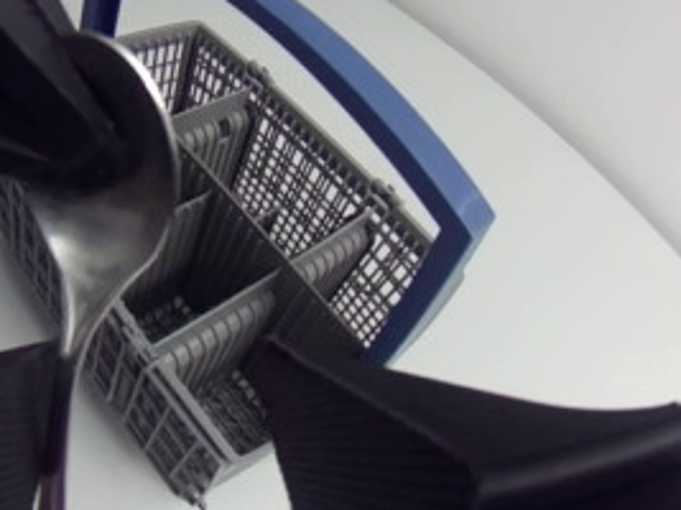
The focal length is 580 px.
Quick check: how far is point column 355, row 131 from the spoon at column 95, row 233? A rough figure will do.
0.41 m
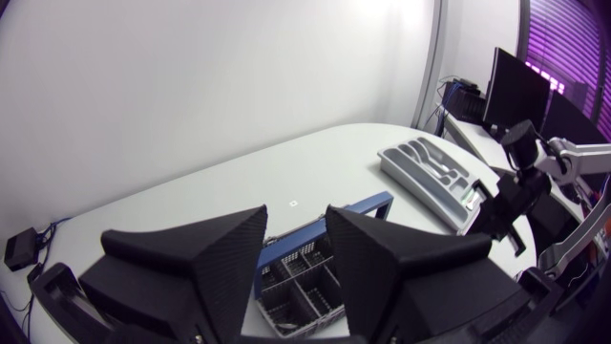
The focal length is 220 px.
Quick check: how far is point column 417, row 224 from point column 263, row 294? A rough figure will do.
0.43 m
